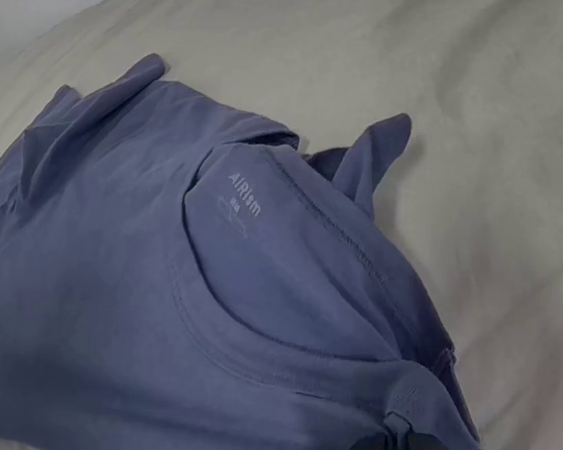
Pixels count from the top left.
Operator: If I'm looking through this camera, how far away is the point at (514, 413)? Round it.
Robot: Looks like 0.11 meters.
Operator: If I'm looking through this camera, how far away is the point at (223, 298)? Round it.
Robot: Looks like 0.18 meters.
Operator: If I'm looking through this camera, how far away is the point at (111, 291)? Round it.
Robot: Looks like 0.23 meters.
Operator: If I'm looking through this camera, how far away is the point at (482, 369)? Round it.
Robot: Looks like 0.13 meters.
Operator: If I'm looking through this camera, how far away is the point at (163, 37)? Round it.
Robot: Looks like 0.45 meters.
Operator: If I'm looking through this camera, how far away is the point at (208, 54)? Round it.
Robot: Looks like 0.37 meters.
